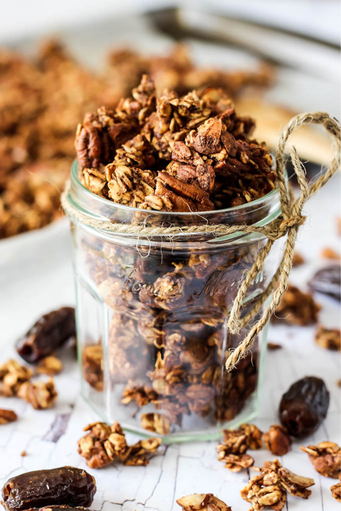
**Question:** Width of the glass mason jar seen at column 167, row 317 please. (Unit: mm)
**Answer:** 71mm

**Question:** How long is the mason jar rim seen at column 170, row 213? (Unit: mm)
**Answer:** 76mm

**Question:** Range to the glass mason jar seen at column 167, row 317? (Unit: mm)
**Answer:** 337mm

